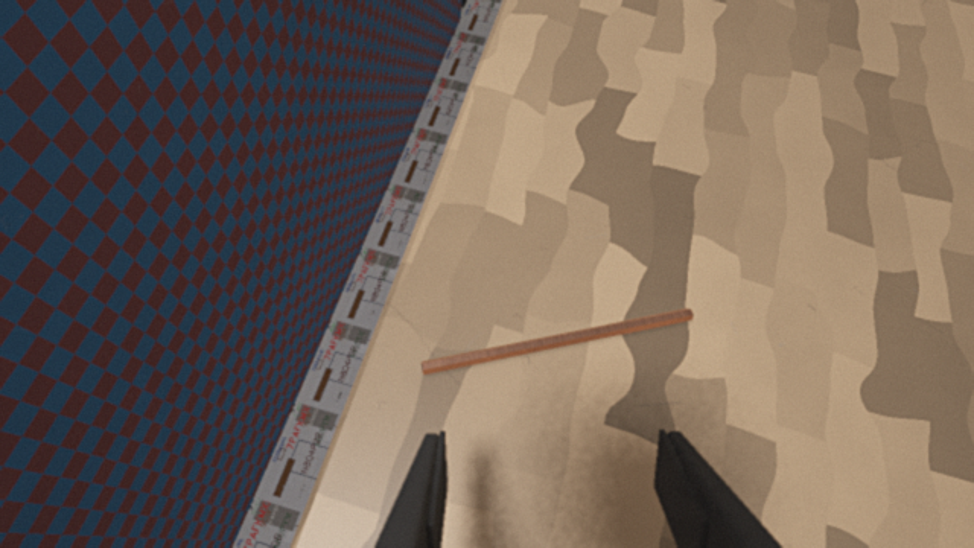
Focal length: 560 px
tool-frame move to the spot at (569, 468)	right 9mm, then down 27mm, then forward 31mm
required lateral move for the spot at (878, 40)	right
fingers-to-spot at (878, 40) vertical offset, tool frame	up 80mm
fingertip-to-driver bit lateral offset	right 7mm
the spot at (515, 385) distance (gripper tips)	48mm
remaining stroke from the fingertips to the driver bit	52mm
